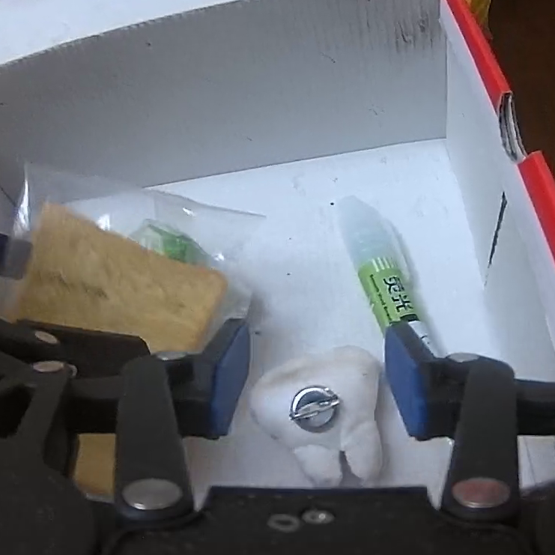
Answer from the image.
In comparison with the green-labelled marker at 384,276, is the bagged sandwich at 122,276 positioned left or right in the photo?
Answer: left
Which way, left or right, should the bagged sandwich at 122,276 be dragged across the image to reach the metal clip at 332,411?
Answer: right
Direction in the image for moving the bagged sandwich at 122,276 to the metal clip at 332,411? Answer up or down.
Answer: down
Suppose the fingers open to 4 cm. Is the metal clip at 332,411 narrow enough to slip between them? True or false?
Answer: true
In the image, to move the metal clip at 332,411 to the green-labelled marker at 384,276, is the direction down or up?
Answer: up
